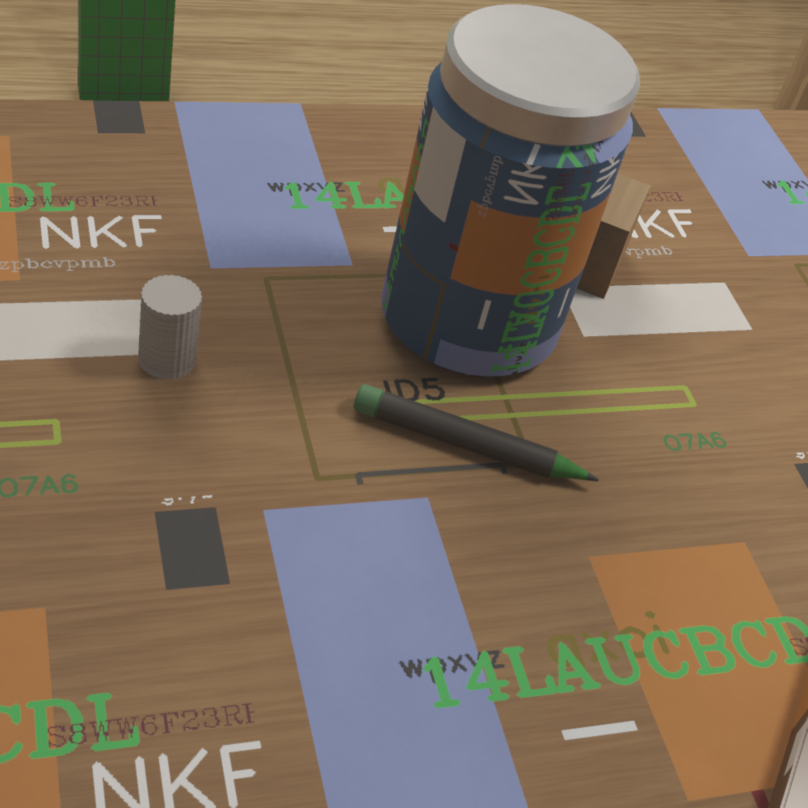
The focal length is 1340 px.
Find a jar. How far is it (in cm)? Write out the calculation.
Location: (507, 187)
Edge pixels: (471, 374), (552, 10)
Span in the image = sqrt((552 - 471)**2 + (374 - 10)**2) = 373 px
Physical span ~ 13.5 cm
Depth = focal length * physical span / span in the image = 1340 * 13.5 / 373 = 48.5 cm
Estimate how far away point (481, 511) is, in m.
0.470
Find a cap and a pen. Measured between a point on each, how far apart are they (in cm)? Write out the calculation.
Cap: at (169, 326), depth ~ 46.8 cm
Pen: at (466, 434), depth ~ 48.2 cm
Gap in the image plane ~ 11.2 cm
Depth gap = 48.2 - 46.8 = 1.4 cm
Distance = sqrt(gap in the image plane**2 + depth gap**2) = sqrt(11.2**2 + 1.4**2) = 11.3 cm
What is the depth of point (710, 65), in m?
2.085
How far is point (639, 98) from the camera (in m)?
1.976
